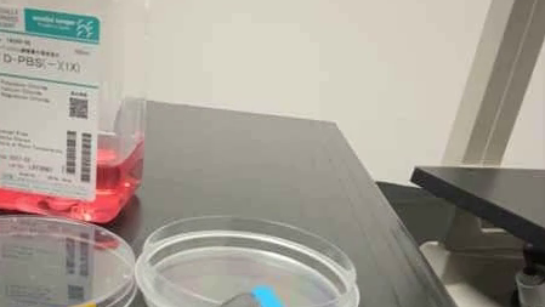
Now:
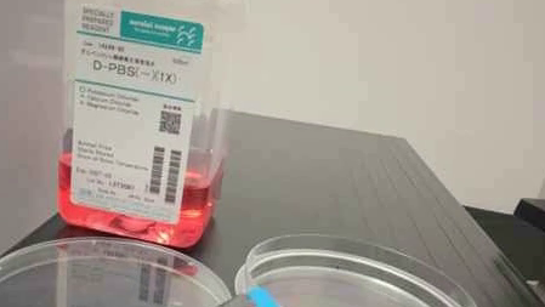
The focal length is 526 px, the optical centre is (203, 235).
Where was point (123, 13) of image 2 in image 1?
[26, 10]
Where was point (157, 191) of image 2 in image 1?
[72, 171]
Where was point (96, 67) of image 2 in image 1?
[6, 60]
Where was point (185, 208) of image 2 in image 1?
[99, 186]
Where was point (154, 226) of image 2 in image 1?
[77, 205]
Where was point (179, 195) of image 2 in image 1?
[93, 175]
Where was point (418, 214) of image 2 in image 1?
[329, 186]
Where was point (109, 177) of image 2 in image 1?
[28, 161]
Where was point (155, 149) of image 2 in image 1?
[68, 133]
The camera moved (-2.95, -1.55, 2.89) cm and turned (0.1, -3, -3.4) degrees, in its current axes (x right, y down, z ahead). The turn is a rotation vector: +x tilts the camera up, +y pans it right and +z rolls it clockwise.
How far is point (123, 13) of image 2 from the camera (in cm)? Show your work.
Same point in image 1: (26, 10)
Lens distortion: small
With the camera's turn undone = (26, 10) rotated by (-0.1, 3, 3.4) degrees = (70, 5)
Shift in x = 70 - 123 = -53 px
Pixels from centre = 70 - 203 = -133 px
Depth = (focal length * move right - pixels from centre * move ahead) / shift = (526 * (-2.95) - (-133) * 2.89) / (-53) = (-1551.7 - (-384.37)) / (-53) = -1167.33 / (-53) = 22.0 cm
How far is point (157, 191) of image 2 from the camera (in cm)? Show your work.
Same point in image 1: (72, 171)
Lens distortion: small
With the camera's turn undone = (72, 171) rotated by (-0.1, 3, 3.4) degrees = (105, 166)
Shift in x = 105 - 157 = -52 px
Pixels from centre = 105 - 203 = -98 px
Depth = (focal length * move right - pixels from centre * move ahead) / shift = (526 * (-2.95) - (-98) * 2.89) / (-52) = (-1551.7 - (-283.22)) / (-52) = -1268.48 / (-52) = 24.4 cm
